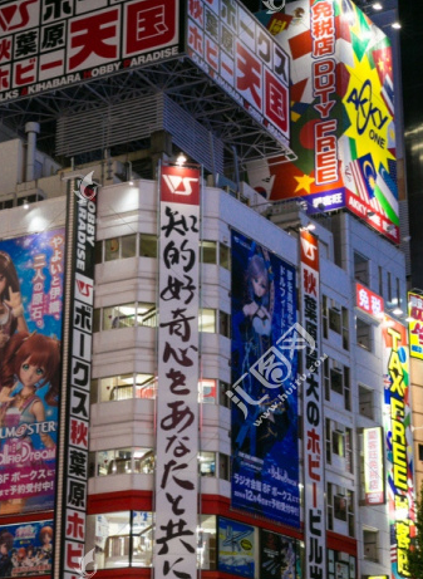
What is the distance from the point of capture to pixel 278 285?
200 feet

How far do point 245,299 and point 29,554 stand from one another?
50.2ft

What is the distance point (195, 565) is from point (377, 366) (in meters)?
21.2

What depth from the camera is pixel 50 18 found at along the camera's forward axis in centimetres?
6384

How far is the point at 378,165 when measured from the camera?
77961mm

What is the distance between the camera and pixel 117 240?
57.5 m

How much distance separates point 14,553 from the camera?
53.0 meters

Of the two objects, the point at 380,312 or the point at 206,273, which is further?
the point at 380,312

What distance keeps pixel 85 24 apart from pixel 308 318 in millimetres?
18029

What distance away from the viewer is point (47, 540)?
52.3m

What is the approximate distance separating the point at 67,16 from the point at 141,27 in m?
4.61

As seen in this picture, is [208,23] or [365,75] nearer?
[208,23]

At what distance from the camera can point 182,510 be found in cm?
5225

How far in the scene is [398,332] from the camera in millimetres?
71850

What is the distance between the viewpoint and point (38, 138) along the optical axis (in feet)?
214

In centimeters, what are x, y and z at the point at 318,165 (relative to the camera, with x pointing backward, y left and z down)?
(-7457, -636, -738)

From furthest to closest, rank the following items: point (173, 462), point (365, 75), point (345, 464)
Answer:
point (365, 75) > point (345, 464) > point (173, 462)

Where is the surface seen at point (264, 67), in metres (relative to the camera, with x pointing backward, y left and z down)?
(-66.58, -2.80, -11.68)

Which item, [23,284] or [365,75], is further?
[365,75]

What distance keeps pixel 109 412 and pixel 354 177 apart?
87.6 feet

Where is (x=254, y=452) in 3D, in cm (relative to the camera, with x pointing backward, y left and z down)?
(-5598, -192, 737)

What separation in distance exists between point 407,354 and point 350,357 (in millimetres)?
7374

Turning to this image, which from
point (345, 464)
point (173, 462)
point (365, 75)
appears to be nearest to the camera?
point (173, 462)
